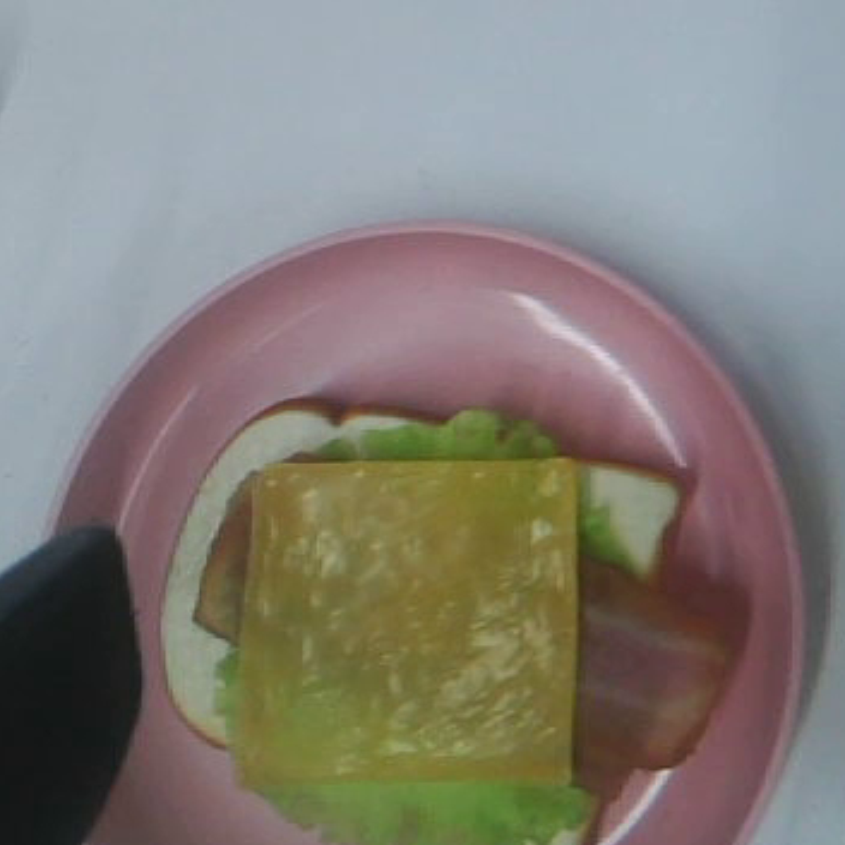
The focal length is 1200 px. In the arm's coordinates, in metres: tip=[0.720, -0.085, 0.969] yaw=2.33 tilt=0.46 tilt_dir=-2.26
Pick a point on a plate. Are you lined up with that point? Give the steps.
Plate: at (418, 318)
Going straight down, the gripper lands at: (599, 460)
Offset right in the picture: about -0.054 m
Offset up in the picture: about 0.040 m
Picture right, in the arm's axes = (cos(yaw), sin(yaw)) = (cos(2.33), sin(2.33)) = (-0.688, 0.725)
Picture up, in the arm's axes = (-sin(yaw), cos(yaw)) = (-0.725, -0.688)
Move = offset right * picture right + offset up * picture up = -0.054 * (-0.688, 0.725) + 0.040 * (-0.725, -0.688) = (0.008, -0.067) m
Goal = tip + move = (0.720, -0.085) + (0.008, -0.067) = (0.728, -0.152) m
Distance to move = sqrt(0.008^2 + (-0.067)^2) = 0.067 m
Lined up (within 0.02 m)? 0.067 >= 0.02, so no
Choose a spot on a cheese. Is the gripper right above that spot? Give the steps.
Cheese: at (409, 618)
Going straight down, the gripper lands at: (599, 460)
Offset right in the picture: about -0.050 m
Offset up in the picture: about -0.040 m
Picture right, in the arm's axes = (cos(yaw), sin(yaw)) = (cos(2.33), sin(2.33)) = (-0.688, 0.725)
Picture up, in the arm's axes = (-sin(yaw), cos(yaw)) = (-0.725, -0.688)
Move = offset right * picture right + offset up * picture up = -0.050 * (-0.688, 0.725) + (-0.040) * (-0.725, -0.688) = (0.063, -0.009) m
Goal = tip + move = (0.720, -0.085) + (0.063, -0.009) = (0.783, -0.094) m
Distance to move = sqrt(0.063^2 + (-0.009)^2) = 0.064 m
Lined up (within 0.02 m)? 0.064 >= 0.02, so no
